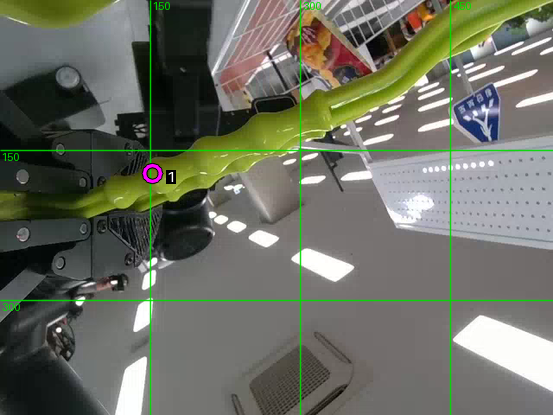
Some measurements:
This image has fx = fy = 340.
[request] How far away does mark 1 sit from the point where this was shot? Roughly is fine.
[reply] Roughly 128mm.
